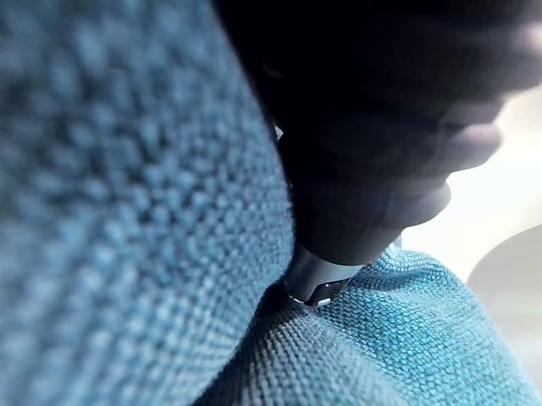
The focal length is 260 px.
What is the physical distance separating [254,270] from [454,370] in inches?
2.70

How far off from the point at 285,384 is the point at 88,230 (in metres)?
0.05

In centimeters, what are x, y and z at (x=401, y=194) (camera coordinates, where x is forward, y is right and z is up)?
(7.0, 3.4, 0.4)

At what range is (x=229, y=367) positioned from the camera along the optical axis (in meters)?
0.07

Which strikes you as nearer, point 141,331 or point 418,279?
point 141,331

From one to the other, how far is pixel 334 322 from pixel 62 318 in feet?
0.23

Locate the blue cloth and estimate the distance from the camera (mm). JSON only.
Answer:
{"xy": [128, 211], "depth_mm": 39}

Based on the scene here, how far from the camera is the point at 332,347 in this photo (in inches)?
2.91

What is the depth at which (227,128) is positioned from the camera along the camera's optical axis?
47mm

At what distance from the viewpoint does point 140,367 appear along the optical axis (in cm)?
4.3

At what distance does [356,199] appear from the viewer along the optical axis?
7.0 centimetres

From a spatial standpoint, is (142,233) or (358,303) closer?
(142,233)

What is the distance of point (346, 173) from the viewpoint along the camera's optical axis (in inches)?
2.68

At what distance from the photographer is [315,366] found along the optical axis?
6.6 cm

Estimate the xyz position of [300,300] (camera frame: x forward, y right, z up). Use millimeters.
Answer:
(86, 8, -30)

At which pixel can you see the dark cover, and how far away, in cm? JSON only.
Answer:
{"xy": [373, 128], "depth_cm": 5.7}

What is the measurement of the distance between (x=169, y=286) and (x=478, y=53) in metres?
0.07

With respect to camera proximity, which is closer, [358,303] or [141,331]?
[141,331]

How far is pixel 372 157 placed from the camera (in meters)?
0.06
